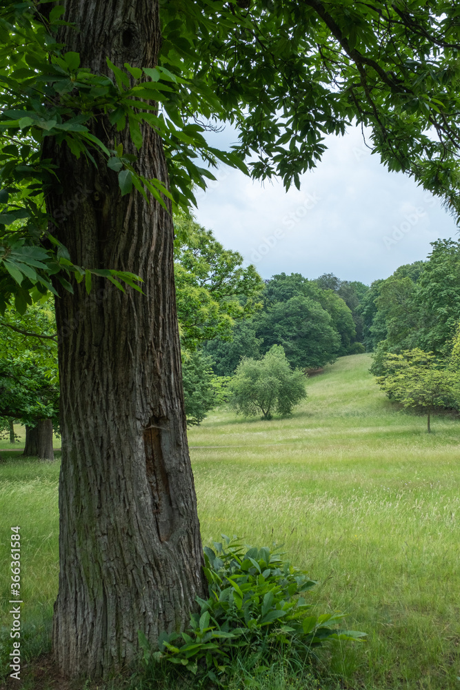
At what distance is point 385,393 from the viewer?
45719mm

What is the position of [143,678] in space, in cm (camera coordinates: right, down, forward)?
(-47, 183, 246)

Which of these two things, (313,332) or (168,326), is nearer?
(168,326)

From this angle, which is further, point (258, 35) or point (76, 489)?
point (258, 35)

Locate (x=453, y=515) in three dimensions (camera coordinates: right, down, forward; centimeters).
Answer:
(333, 254, 668)

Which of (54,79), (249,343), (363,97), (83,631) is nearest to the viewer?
(54,79)

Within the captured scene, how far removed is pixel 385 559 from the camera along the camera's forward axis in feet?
15.6

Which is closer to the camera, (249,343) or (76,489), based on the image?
(76,489)

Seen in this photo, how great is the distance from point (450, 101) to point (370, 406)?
4001 cm

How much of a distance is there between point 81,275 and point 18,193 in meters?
1.38

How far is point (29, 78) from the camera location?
2.18 m

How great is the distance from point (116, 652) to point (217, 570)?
763 mm

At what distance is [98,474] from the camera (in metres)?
2.67

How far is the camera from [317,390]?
52.0 m

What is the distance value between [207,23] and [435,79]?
5.65 ft

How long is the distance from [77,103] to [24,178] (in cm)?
62

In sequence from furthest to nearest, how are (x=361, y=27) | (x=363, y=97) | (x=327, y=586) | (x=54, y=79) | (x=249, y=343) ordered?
(x=249, y=343), (x=363, y=97), (x=327, y=586), (x=361, y=27), (x=54, y=79)

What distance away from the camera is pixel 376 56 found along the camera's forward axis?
14.1 feet

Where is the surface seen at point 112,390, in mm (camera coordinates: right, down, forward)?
(-700, 270, 2680)

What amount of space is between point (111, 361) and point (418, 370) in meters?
28.2

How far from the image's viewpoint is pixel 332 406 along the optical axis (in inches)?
1732

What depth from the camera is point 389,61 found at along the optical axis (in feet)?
13.9

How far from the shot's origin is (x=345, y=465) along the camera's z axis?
14320 millimetres
